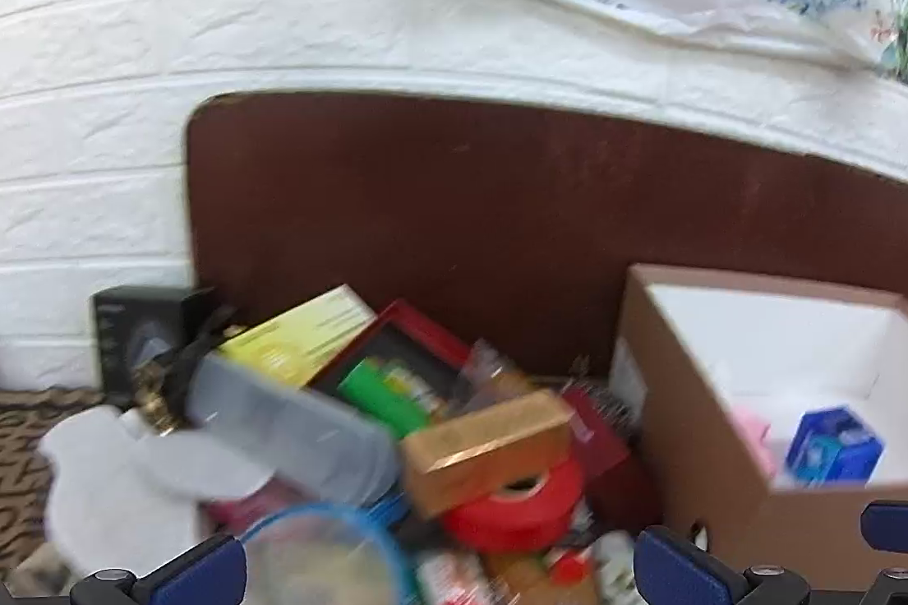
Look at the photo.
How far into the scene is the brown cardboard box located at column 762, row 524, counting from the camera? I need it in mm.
256 mm

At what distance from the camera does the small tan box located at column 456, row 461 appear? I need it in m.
0.269 m

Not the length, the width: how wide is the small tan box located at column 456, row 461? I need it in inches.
1.5 in

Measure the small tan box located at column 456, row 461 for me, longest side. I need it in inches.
3.4 in

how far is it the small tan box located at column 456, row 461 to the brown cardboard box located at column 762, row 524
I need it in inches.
5.8 in

